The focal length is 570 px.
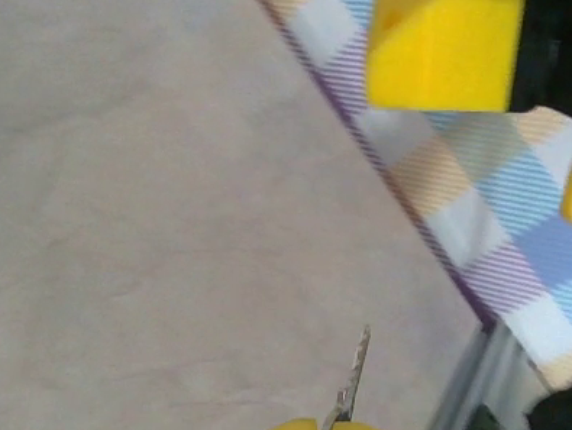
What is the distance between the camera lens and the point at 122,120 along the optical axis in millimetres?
448

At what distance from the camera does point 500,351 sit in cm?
71.4

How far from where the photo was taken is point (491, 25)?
15.1cm

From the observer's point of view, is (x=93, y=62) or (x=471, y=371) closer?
(x=93, y=62)

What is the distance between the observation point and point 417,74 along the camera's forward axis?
5.69 inches

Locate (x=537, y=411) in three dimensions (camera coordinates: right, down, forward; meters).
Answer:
(0.212, 0.166, 0.458)

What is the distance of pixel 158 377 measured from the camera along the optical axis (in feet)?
1.120

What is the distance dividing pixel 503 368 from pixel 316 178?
1.111ft

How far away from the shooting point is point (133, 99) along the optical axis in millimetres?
473

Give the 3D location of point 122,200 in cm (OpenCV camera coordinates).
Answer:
(-11.2, -1.0, 40.2)

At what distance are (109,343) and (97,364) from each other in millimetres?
15

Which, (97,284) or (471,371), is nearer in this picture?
(97,284)

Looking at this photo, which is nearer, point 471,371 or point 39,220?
point 39,220

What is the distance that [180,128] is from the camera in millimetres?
495

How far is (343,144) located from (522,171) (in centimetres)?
23.8

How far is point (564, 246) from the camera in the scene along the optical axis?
0.721m

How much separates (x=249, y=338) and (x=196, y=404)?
75 mm

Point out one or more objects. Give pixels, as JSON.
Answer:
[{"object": "key", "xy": [352, 375]}]
